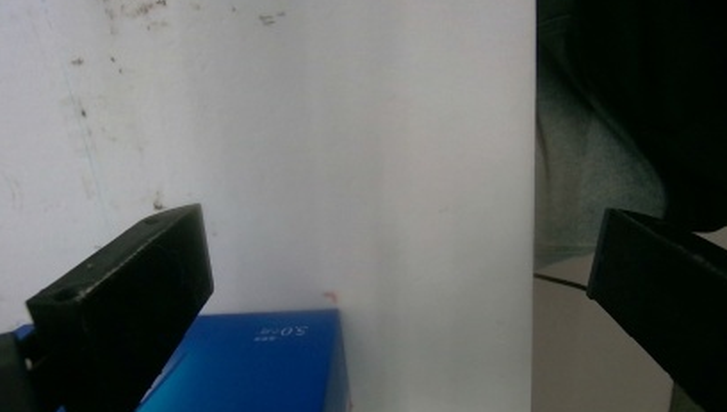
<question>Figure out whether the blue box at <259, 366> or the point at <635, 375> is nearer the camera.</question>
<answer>blue box at <259, 366></answer>
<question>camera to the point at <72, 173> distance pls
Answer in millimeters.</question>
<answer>263</answer>
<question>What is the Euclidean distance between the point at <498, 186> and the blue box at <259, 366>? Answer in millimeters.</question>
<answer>188</answer>
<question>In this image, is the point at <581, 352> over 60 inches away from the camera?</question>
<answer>no</answer>
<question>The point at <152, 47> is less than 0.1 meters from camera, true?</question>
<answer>no</answer>
